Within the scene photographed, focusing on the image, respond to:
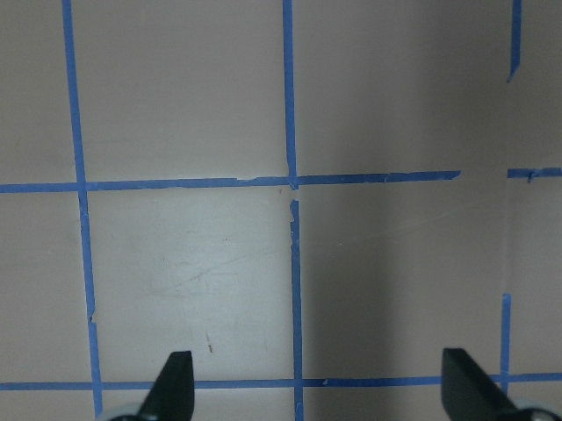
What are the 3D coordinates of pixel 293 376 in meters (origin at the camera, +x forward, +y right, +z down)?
(0.481, 0.012, 0.195)

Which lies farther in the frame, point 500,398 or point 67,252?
point 67,252

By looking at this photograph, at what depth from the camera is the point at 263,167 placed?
455 mm

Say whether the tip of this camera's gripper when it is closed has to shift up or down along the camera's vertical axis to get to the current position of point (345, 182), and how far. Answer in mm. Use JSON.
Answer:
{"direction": "up", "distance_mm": 90}

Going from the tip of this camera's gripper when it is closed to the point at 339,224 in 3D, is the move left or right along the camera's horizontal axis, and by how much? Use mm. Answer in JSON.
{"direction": "right", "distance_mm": 51}

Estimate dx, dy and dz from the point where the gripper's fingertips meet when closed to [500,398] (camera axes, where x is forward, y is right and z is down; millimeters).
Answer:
(-50, 47, -6)

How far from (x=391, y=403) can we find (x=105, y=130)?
456 mm

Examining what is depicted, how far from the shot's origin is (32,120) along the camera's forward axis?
1.493 feet

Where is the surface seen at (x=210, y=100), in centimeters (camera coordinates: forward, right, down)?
(44.9, -8.0, -12.3)

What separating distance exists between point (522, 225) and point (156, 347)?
0.443 m

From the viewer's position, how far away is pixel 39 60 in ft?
1.469

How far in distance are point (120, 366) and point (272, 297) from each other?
0.200 metres

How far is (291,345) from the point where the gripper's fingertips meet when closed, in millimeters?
332

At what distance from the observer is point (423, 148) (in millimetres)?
448

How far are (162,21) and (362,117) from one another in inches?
9.46

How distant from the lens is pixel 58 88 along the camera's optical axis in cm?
45.1

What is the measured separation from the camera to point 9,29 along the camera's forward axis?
445 millimetres

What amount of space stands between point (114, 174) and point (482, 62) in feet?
1.384

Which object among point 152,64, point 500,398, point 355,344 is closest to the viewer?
point 500,398

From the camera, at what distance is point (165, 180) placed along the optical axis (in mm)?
459

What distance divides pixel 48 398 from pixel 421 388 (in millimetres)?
448

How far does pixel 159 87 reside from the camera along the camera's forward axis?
1.471 ft

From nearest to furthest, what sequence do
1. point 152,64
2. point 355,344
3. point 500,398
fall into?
point 500,398 < point 152,64 < point 355,344

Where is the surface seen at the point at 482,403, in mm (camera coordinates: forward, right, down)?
(114, 56, 54)

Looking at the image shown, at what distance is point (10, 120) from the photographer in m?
0.456

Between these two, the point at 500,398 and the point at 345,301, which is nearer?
the point at 500,398
